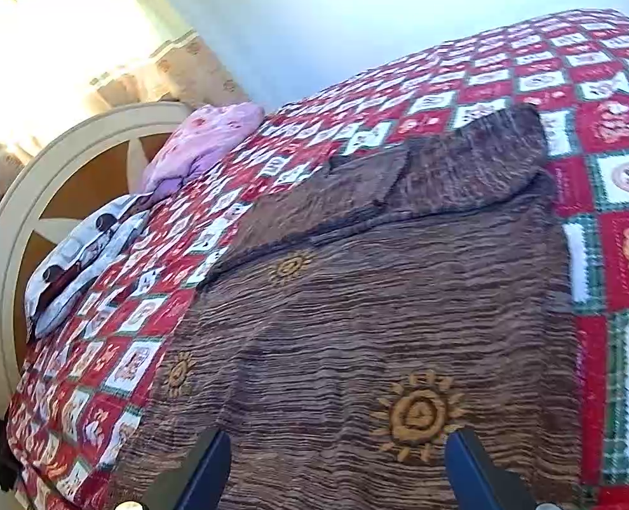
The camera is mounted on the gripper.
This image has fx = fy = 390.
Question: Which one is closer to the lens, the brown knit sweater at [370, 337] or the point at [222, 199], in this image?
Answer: the brown knit sweater at [370, 337]

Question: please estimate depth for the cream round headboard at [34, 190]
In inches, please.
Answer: 50.1 in

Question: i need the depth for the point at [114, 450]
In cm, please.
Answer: 35.0 cm

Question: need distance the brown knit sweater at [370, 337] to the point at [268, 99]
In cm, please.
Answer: 260.9 cm

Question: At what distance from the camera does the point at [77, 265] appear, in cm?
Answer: 108.6 cm

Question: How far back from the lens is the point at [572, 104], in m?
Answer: 0.387 m

